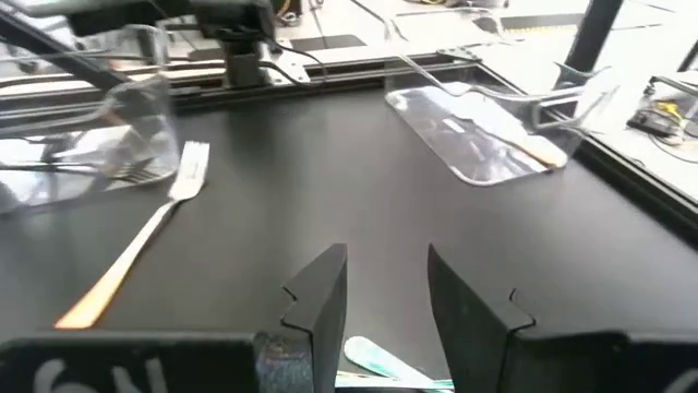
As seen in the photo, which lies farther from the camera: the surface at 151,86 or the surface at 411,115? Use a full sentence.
Comparing the surface at 411,115 and the surface at 151,86, the more distant object is the surface at 411,115.
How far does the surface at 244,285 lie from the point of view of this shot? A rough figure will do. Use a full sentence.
The scene depth at the surface at 244,285 is 28 cm.
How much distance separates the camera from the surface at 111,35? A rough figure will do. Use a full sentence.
The camera is separated from the surface at 111,35 by 69 cm.
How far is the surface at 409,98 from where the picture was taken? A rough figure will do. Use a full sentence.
The surface at 409,98 appears at a camera distance of 50 cm.
